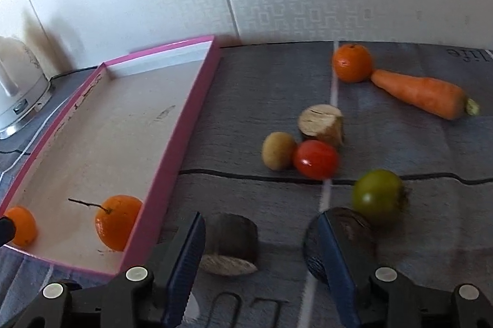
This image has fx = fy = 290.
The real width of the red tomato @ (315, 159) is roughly 3.0 centimetres.
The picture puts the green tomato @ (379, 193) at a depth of 14.7 centimetres.
